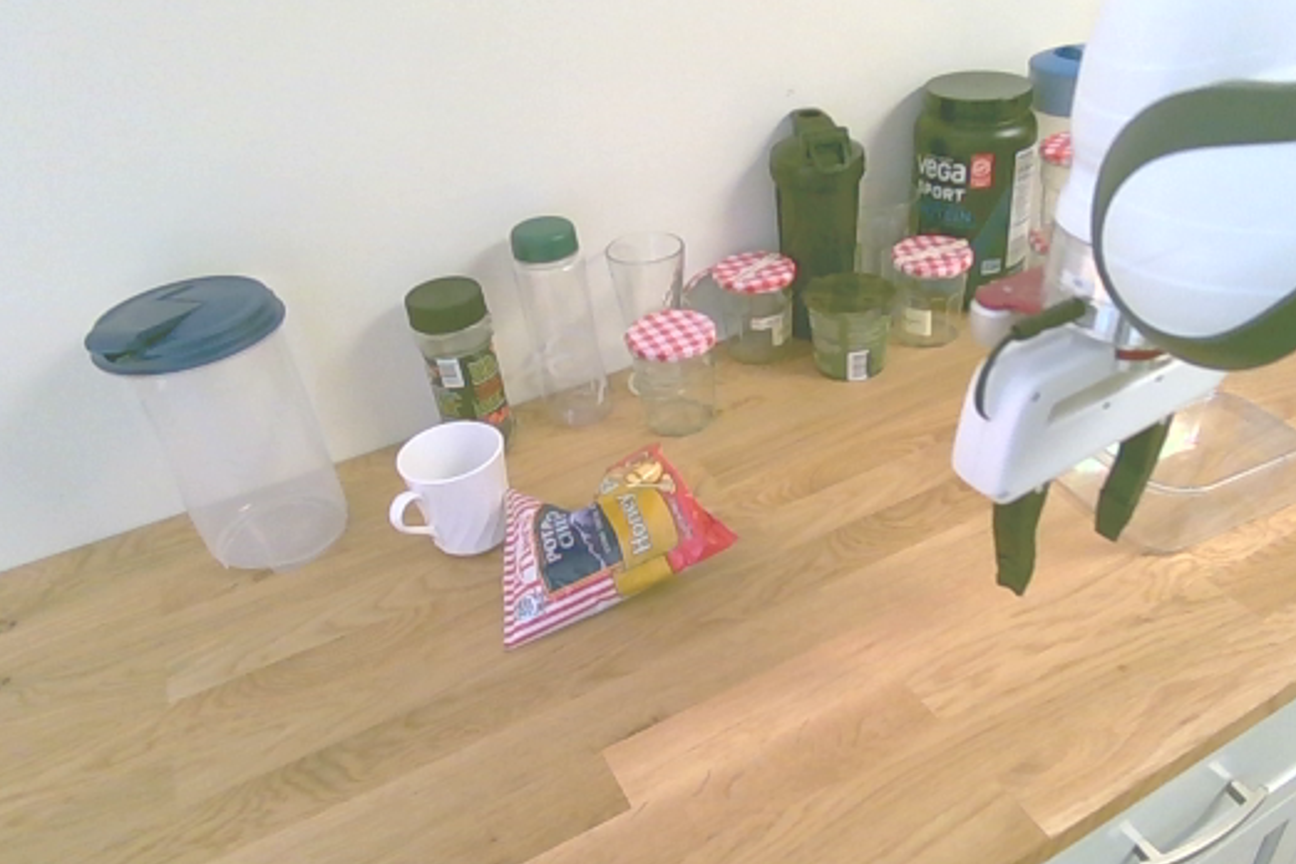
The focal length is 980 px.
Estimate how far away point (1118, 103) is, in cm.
41.9
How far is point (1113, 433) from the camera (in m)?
0.530
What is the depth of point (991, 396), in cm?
47.2
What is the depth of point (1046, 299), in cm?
49.7
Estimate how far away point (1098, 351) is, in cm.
48.1
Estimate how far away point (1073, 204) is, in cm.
46.3
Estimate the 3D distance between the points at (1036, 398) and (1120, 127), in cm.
12.4
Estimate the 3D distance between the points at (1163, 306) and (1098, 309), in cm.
12.8
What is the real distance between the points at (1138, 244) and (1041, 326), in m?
0.125
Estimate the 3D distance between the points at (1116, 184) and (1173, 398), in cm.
23.6
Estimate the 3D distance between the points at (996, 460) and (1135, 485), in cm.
16.1
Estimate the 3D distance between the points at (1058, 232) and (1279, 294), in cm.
17.1
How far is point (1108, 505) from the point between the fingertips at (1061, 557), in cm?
4.6
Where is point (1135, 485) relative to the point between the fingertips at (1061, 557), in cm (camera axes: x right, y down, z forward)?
4.0, -4.5, -1.6
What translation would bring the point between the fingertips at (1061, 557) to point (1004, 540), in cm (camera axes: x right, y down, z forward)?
-4.7, -1.4, -4.3
